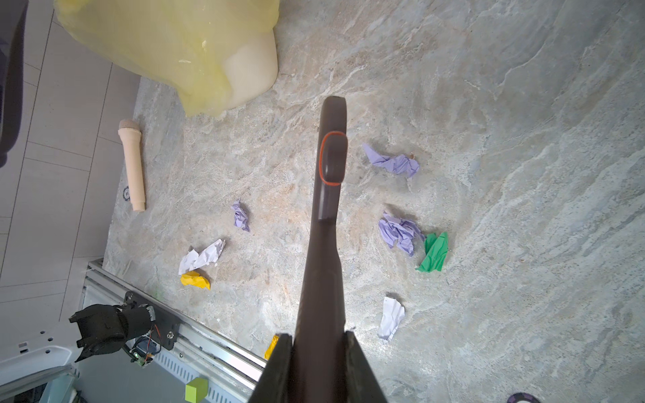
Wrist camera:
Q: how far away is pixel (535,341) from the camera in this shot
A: I'd say 29.5 centimetres.
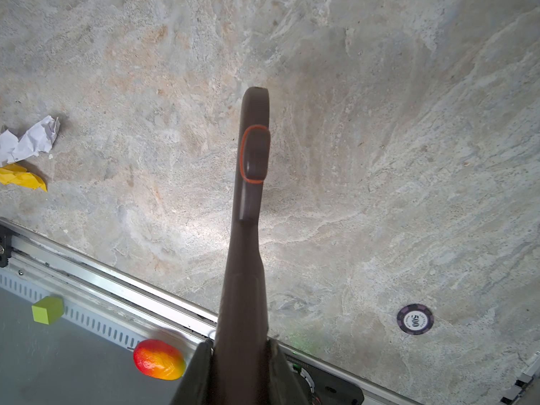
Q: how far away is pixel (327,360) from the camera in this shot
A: I'd say 35.1 centimetres.
